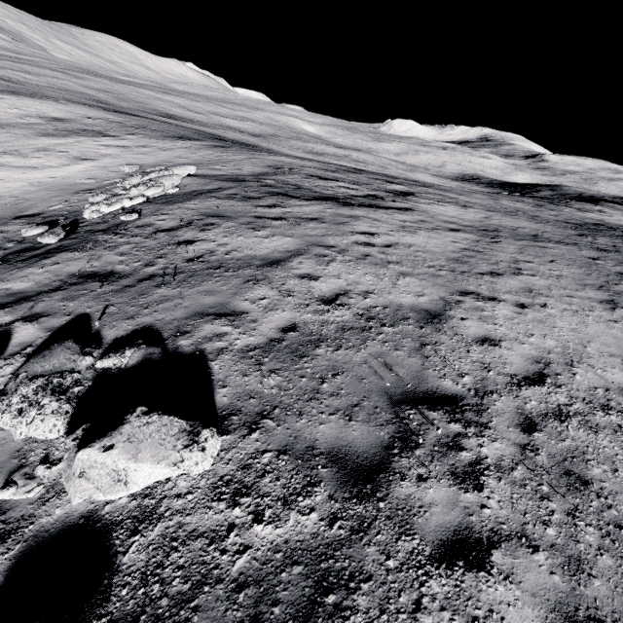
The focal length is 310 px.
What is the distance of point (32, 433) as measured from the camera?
4113 mm

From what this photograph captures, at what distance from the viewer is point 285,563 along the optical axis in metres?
3.00

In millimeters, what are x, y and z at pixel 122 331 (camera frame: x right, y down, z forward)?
(-3564, 376, 5863)

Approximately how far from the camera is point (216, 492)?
3518 mm

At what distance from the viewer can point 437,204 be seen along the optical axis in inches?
701

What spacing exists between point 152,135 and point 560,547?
102 ft

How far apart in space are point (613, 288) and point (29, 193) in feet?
78.8

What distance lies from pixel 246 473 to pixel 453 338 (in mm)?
4531

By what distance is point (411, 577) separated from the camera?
9.43ft

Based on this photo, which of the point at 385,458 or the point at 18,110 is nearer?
the point at 385,458

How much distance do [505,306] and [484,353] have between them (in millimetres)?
2438

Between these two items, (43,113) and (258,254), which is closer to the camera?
(258,254)

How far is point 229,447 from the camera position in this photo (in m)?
3.90

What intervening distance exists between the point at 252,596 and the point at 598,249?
18.8 meters

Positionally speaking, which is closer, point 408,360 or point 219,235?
point 408,360

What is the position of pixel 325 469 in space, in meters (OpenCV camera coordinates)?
(0.17, 1.87, 3.69)

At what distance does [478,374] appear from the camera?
211 inches

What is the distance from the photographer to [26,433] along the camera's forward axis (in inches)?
162

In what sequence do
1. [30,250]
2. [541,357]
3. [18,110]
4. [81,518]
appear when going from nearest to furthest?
[81,518] < [541,357] < [30,250] < [18,110]

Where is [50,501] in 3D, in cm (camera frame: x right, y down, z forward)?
(-295, 215, 351)

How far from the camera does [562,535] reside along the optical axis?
334 cm

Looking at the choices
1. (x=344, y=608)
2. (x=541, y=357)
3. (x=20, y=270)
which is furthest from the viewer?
(x=20, y=270)

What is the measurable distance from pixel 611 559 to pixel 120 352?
22.4ft
